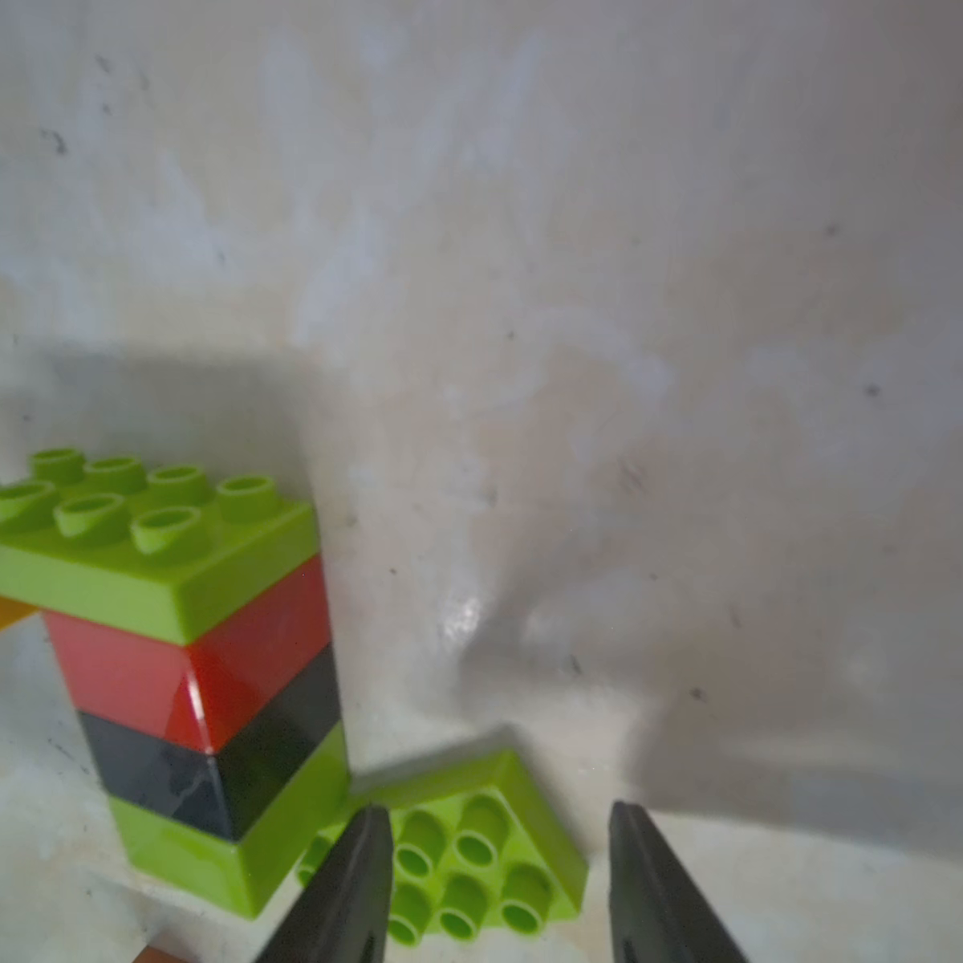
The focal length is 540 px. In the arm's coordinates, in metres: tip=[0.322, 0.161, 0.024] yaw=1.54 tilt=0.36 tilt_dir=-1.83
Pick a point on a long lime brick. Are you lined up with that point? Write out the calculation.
Long lime brick: pixel (489, 860)
Spot straight below the gripper: (521, 781)
Error right in the image ≈ -0.004 m
Error up in the image ≈ -0.014 m
Image right, in the arm's axes = (cos(yaw), sin(yaw)) = (cos(1.54), sin(1.54)) = (0.031, 1.000)
Image up, in the arm's axes = (-sin(yaw), cos(yaw)) = (-1.000, 0.031)
Move = error right × image right + error up × image up = -0.004 × (0.031, 1.000) + (-0.014) × (-1.000, 0.031) = (0.014, -0.004) m
Target = tip + move = (0.322, 0.161) + (0.014, -0.004) = (0.336, 0.157) m
Distance to move = √(0.014² + (-0.004)²) = 0.015 m
Lined up (within 0.02 m)? 0.015 < 0.02, so yes
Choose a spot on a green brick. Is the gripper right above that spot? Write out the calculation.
Green brick: pixel (136, 550)
Spot straight below the gripper: (521, 781)
Error right in the image ≈ -0.060 m
Error up in the image ≈ 0.044 m
Image right, in the arm's axes = (cos(yaw), sin(yaw)) = (cos(1.54), sin(1.54)) = (0.031, 1.000)
Image up, in the arm's axes = (-sin(yaw), cos(yaw)) = (-1.000, 0.031)
Move = error right × image right + error up × image up = -0.060 × (0.031, 1.000) + 0.044 × (-1.000, 0.031) = (-0.046, -0.059) m
Target = tip + move = (0.322, 0.161) + (-0.046, -0.059) = (0.276, 0.102) m
Distance to move = √((-0.046)² + (-0.059)²) = 0.075 m
Lined up (within 0.02 m)? 0.075 ≥ 0.02, so no
